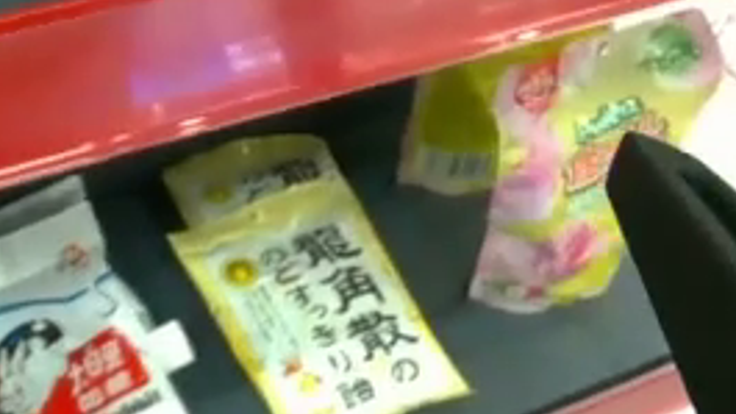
**Question:** Of the two, the spot at x=348, y=40 and the spot at x=370, y=254, which is closest to the camera? Return JSON.
**Answer:** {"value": "spot at x=348, y=40"}

**Question:** Tell me the distance from the viewpoint to the spot at x=268, y=318. Measure in centimeters. Return JSON.
**Answer:** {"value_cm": 59.8}

**Question:** Which of these is closer to the viewer: the spot at x=65, y=140 or the spot at x=451, y=218? Return JSON.
**Answer:** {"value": "spot at x=65, y=140"}

**Question:** Tell me if the spot at x=556, y=357 is beyond 28 centimeters from the camera. Return JSON.
**Answer:** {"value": true}

**Question:** What's the depth to the spot at x=559, y=184 (centimeters)? Return JSON.
**Answer:** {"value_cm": 59.7}

**Question:** How distant is the spot at x=451, y=218 from the spot at x=268, y=318 (centimeters)? Return JSON.
**Answer:** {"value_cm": 18.4}

